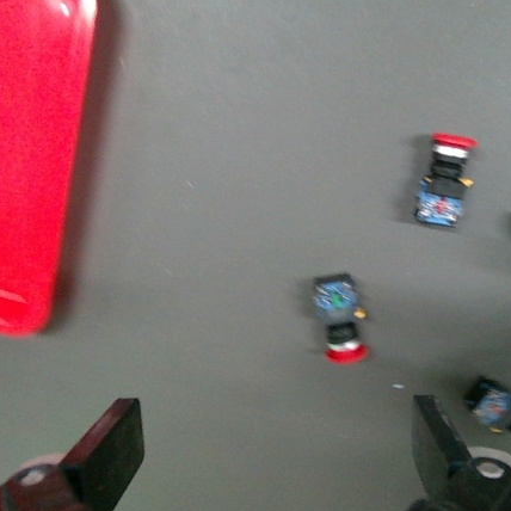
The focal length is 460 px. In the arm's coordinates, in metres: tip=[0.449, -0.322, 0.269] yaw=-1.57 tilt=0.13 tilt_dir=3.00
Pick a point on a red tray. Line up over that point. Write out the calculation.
Red tray: pixel (8, 25)
Going straight down, the gripper lands at: (302, 255)
Offset right in the picture ≈ -0.243 m
Offset up in the picture ≈ 0.204 m
Picture right, in the arm's axes = (cos(yaw), sin(yaw)) = (cos(-1.57), sin(-1.57)) = (0.001, -1.000)
Picture up, in the arm's axes = (-sin(yaw), cos(yaw)) = (1.000, 0.001)
Move = offset right × picture right + offset up × picture up = -0.243 × (0.001, -1.000) + 0.204 × (1.000, 0.001) = (0.204, 0.243) m
New position = tip + move = (0.449, -0.322) + (0.204, 0.243) = (0.653, -0.079) m
Length of the move = √(0.204² + 0.243²) = 0.317 m
Lined up to begin with (within 0.02 m)? 0.317 ≥ 0.02, so no
